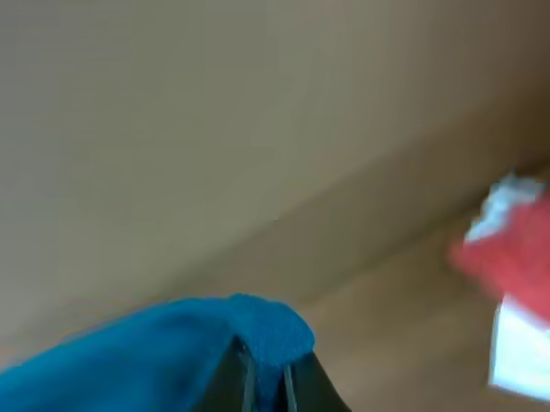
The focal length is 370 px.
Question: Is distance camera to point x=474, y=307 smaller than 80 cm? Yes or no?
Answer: Yes

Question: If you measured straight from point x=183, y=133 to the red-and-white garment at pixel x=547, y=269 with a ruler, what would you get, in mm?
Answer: Around 523 mm, point to point.

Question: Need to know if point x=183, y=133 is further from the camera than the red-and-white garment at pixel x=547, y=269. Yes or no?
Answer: No

